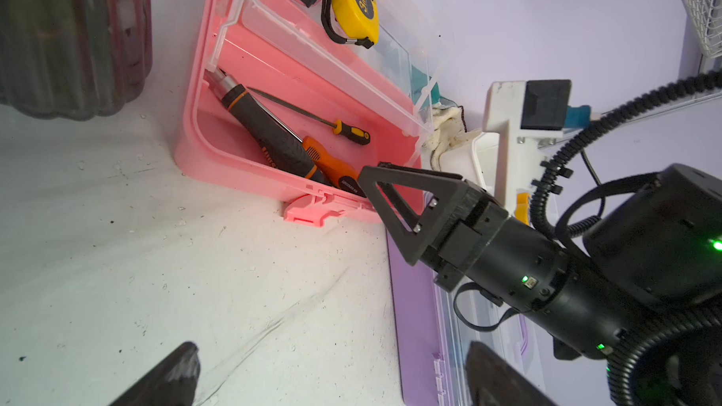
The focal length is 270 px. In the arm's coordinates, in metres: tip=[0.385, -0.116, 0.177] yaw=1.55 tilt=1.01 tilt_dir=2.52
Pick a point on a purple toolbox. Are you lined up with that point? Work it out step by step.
Purple toolbox: pixel (414, 342)
Going straight down, the gripper lands at: (201, 324)
Gap right in the picture ~ 0.244 m
Gap up in the picture ~ -0.031 m
Picture right, in the arm's axes = (cos(yaw), sin(yaw)) = (cos(1.55), sin(1.55)) = (0.021, 1.000)
Picture up, in the arm's axes = (-sin(yaw), cos(yaw)) = (-1.000, 0.021)
Move = gap right * picture right + gap up * picture up = 0.244 * (0.021, 1.000) + (-0.031) * (-1.000, 0.021) = (0.036, 0.243) m
Target = tip + move = (0.385, -0.116) + (0.036, 0.243) = (0.421, 0.127) m
Length of the move = sqrt(0.036**2 + 0.243**2) = 0.246 m
Lined up (within 0.02 m)? 0.246 >= 0.02, so no
